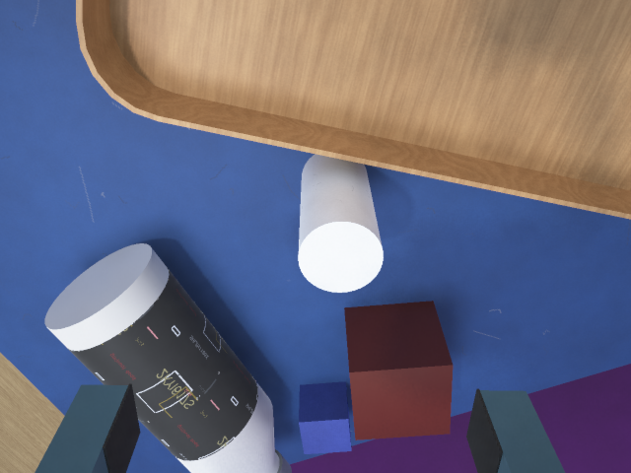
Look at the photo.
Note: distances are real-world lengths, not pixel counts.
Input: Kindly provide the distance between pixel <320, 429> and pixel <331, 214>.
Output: 6.9 inches.
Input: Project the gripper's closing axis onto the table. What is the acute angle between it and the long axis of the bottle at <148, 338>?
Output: 62°.
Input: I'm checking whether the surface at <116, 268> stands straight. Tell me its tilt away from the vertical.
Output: 0°.
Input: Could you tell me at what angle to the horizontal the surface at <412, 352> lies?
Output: 90°.
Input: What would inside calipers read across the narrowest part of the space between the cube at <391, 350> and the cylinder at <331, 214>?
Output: 2.7 inches.
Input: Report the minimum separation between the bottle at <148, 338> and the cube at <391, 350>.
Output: 1.9 inches.
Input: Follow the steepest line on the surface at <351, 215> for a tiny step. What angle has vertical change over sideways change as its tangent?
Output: 90°.
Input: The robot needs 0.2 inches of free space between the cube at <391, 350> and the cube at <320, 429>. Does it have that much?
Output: Yes.
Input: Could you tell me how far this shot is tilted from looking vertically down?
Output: 31°.
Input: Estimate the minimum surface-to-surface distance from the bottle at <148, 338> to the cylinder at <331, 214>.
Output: 3.1 inches.
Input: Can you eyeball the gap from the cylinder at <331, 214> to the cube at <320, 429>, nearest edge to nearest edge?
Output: 5.1 inches.
